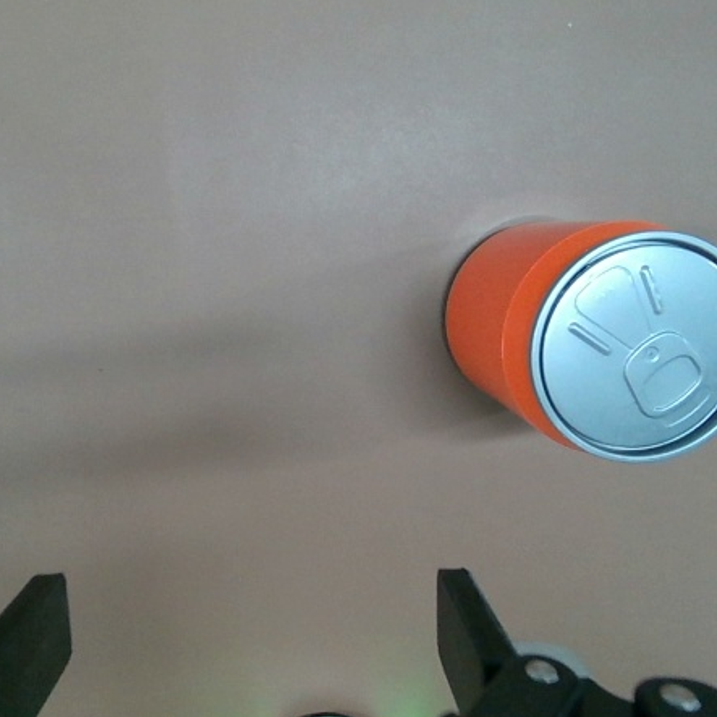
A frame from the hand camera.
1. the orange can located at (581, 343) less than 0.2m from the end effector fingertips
No.
